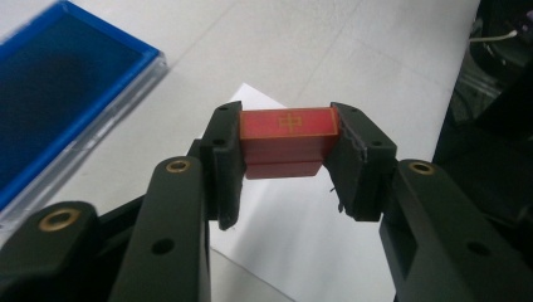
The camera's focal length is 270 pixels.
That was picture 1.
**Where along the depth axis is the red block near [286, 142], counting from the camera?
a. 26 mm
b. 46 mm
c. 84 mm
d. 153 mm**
c

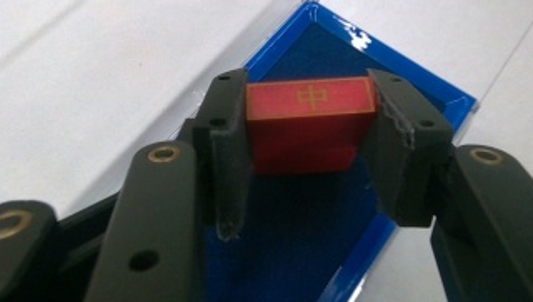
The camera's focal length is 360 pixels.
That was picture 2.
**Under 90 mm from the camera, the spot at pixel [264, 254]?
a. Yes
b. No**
b

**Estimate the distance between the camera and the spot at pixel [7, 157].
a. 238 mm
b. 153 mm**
b

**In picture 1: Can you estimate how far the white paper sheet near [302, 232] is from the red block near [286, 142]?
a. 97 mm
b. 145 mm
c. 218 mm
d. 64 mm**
a

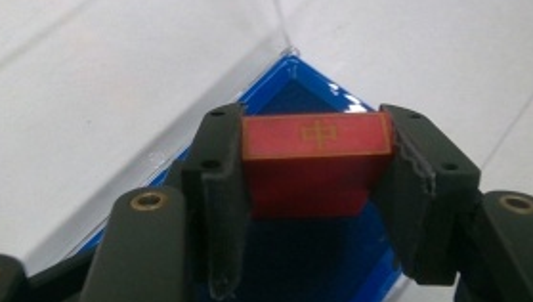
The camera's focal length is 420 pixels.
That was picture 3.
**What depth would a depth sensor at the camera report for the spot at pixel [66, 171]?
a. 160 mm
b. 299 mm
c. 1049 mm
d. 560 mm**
a

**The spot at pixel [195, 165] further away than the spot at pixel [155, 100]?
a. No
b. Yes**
a

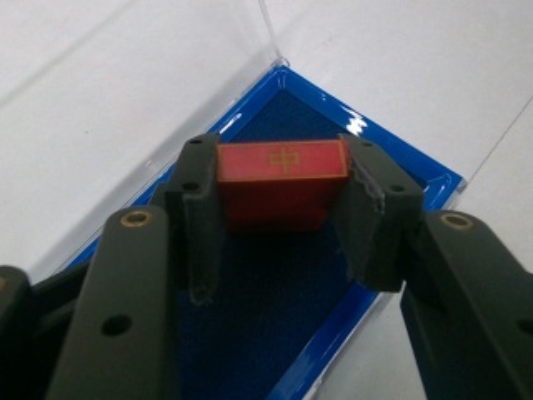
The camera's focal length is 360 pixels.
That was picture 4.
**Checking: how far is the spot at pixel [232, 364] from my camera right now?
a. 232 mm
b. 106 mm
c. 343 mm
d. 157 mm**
b

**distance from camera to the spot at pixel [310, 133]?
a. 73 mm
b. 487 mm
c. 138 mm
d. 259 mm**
c

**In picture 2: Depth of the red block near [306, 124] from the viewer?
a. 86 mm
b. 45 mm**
a

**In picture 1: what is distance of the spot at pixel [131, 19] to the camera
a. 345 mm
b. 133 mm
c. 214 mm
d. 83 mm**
c

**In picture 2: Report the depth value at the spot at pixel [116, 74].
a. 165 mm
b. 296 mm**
a

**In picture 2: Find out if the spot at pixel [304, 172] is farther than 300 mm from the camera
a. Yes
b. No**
b

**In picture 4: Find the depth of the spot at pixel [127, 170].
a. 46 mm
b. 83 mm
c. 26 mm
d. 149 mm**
d

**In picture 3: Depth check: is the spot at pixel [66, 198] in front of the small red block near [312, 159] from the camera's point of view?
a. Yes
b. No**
b

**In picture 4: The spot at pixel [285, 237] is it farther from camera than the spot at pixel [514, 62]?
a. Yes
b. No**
b

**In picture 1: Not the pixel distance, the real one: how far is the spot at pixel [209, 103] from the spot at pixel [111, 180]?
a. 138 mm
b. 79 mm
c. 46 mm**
b

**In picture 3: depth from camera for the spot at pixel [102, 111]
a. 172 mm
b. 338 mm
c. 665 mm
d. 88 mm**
a

